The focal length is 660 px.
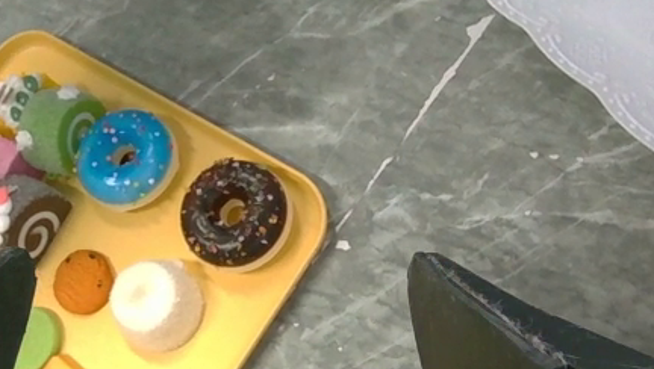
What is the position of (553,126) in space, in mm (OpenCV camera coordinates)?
(130, -34, 401)

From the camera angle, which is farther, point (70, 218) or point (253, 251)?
point (70, 218)

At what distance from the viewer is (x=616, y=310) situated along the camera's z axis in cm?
36.0

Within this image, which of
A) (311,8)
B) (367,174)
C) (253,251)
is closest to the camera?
(253,251)

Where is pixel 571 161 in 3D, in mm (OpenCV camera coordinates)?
(137, -13, 392)

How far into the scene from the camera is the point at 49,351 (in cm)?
39.8

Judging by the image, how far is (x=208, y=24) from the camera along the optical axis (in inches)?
18.65

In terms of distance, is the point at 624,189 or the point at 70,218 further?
the point at 70,218

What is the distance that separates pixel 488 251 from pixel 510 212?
0.026 m

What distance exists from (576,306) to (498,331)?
0.287 m

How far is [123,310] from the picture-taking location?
1.234 ft

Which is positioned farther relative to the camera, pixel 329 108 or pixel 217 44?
pixel 217 44

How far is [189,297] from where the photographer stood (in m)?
0.384

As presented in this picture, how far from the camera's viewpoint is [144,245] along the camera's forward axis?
41.8 centimetres

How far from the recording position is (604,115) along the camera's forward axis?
398mm

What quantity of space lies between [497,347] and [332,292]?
0.292 metres

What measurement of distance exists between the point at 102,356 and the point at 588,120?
32.4cm

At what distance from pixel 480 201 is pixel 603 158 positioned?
7.1 centimetres

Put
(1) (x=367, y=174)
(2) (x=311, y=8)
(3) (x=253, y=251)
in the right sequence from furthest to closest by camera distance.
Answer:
(2) (x=311, y=8), (1) (x=367, y=174), (3) (x=253, y=251)

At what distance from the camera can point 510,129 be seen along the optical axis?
40.5 cm

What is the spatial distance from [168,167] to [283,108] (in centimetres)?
8.6

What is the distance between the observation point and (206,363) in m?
0.384

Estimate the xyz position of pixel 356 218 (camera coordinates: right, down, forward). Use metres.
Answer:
(0.016, 0.021, 0.402)
